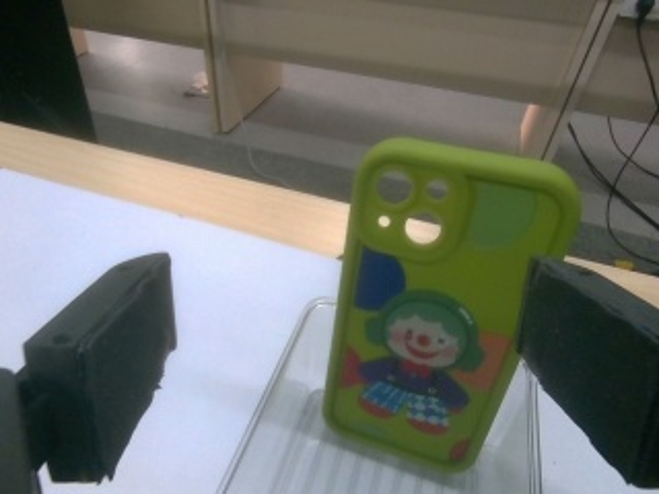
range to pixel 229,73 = 1.680 meters
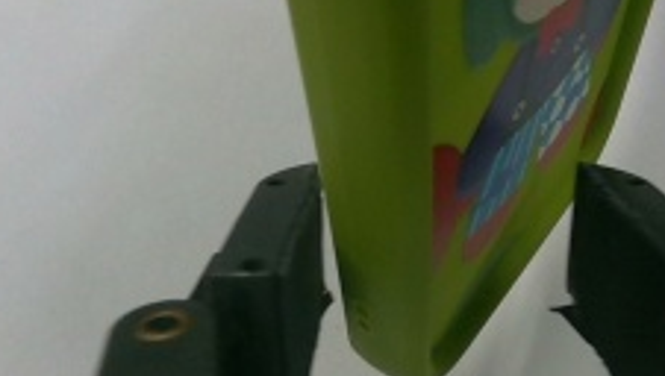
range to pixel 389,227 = 0.079 meters
